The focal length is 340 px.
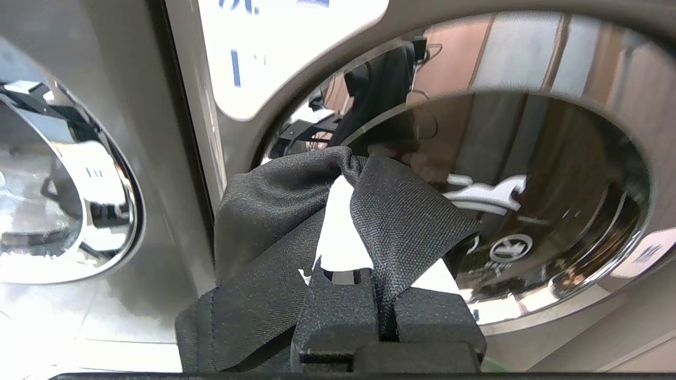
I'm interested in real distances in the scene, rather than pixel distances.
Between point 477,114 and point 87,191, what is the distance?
0.483m

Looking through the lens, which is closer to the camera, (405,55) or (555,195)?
(405,55)

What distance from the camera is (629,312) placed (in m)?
0.572

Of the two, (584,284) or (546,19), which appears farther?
(584,284)

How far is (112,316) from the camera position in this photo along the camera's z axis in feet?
2.363

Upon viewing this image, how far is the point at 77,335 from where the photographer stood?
2.599 feet

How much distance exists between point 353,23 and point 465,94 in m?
0.118

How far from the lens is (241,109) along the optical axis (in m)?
0.333

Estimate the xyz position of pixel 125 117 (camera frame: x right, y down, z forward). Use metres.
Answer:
(-0.238, -0.081, 0.381)

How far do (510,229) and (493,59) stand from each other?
9.30 inches

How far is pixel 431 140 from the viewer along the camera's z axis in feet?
1.137

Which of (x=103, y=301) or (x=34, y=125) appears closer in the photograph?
(x=34, y=125)

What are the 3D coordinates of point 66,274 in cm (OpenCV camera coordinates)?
(-46.9, 14.5, 58.7)

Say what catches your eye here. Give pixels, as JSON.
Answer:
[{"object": "dark grey garment", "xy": [409, 217]}]

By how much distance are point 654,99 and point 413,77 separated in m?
0.210

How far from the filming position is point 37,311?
70.6 centimetres

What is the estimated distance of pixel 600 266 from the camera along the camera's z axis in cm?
47.0

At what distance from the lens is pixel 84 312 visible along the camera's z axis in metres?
0.704
